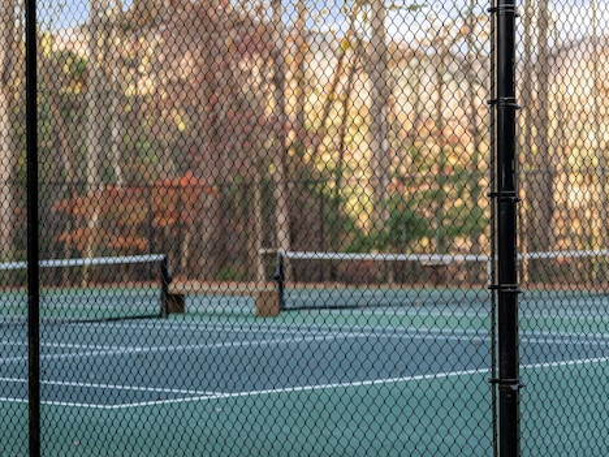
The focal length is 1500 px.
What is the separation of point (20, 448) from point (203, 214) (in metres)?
23.4

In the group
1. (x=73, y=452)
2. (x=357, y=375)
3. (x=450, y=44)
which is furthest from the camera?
(x=450, y=44)

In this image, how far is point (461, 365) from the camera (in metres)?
14.6

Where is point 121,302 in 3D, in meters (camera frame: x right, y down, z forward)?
(-3.17, 1.29, 26.02)

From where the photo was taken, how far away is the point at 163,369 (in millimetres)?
14318

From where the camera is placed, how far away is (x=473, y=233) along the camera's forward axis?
29.9 meters

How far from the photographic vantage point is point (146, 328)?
19765 mm

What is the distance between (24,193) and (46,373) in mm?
19590

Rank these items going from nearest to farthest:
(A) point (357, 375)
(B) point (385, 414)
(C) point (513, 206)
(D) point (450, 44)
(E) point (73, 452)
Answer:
(C) point (513, 206)
(E) point (73, 452)
(B) point (385, 414)
(A) point (357, 375)
(D) point (450, 44)

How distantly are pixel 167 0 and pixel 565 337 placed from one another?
1743 cm

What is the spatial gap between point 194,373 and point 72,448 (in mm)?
5041

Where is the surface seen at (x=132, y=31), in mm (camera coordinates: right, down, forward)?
(-3928, -4477, 34175)

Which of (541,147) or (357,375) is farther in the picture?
(541,147)

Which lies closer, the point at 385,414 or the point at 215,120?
the point at 385,414

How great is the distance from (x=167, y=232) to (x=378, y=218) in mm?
4774

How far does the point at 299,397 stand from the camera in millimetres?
11737

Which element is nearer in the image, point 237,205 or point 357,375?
point 357,375

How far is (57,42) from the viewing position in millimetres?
34752

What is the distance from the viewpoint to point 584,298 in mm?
23060

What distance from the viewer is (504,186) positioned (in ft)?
19.0

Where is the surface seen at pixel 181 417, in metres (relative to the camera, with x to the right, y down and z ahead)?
(-0.86, 1.32, 10.52)

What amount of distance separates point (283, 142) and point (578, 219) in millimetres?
7073

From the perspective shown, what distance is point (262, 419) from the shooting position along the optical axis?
10.4 meters
